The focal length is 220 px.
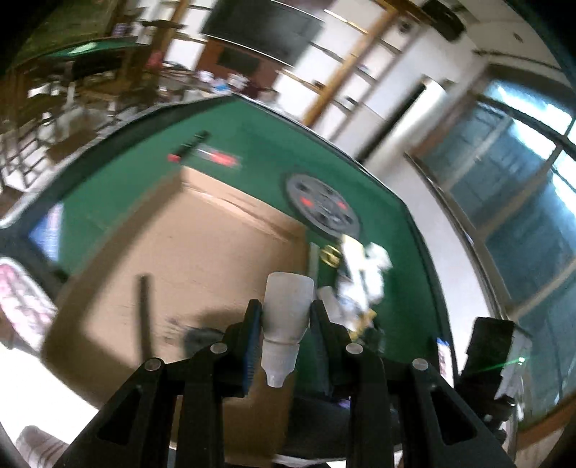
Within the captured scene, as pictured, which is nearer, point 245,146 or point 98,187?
point 98,187

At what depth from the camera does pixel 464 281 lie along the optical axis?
965 millimetres

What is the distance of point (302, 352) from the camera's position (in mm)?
245

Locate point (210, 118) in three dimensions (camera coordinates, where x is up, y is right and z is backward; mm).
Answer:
(343, -193, -489)

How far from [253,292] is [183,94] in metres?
1.916

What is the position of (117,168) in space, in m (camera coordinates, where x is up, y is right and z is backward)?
(0.125, -0.261, -0.257)

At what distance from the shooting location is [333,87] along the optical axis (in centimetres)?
186.0

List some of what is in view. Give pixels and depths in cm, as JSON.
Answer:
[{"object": "cardboard box", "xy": [202, 259], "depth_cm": 24.7}, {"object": "dark stick", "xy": [144, 310], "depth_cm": 17.6}, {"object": "green table", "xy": [259, 144], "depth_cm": 51.2}, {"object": "small translucent white bottle", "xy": [286, 317], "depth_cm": 11.0}]

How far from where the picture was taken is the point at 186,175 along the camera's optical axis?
28.7 cm

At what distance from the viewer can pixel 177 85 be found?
4.581ft

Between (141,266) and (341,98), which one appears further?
(341,98)

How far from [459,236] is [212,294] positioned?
1.526m

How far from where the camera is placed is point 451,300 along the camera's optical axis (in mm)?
1009

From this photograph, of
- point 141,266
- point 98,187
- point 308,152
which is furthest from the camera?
point 308,152

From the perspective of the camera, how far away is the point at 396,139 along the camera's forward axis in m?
1.803

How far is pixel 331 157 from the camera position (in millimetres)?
722

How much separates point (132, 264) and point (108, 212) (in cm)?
9.0

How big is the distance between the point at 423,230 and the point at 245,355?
1.780 m
